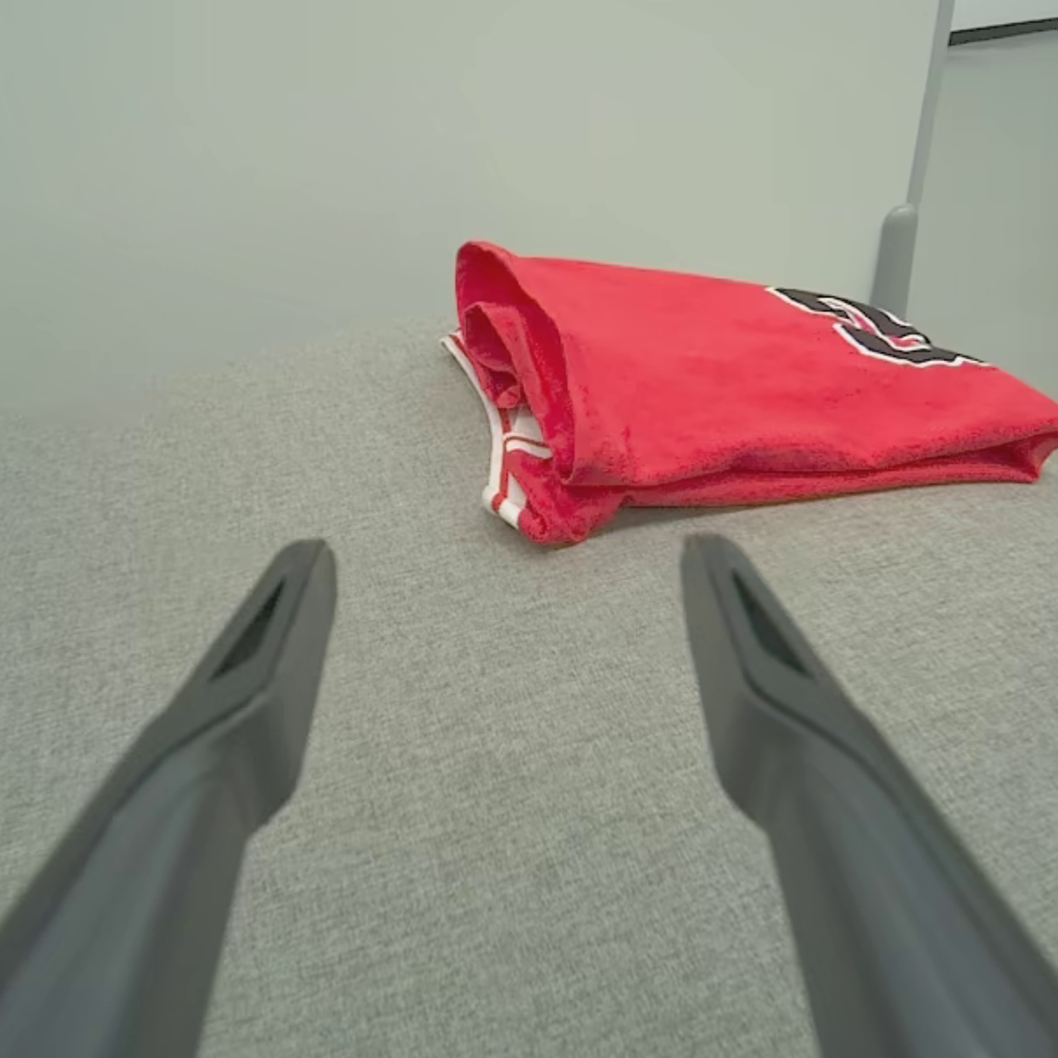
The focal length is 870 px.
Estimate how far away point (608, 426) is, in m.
0.288
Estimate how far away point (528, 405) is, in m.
0.348
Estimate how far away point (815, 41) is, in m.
0.795
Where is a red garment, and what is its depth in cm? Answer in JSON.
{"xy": [691, 389], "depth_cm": 31.5}
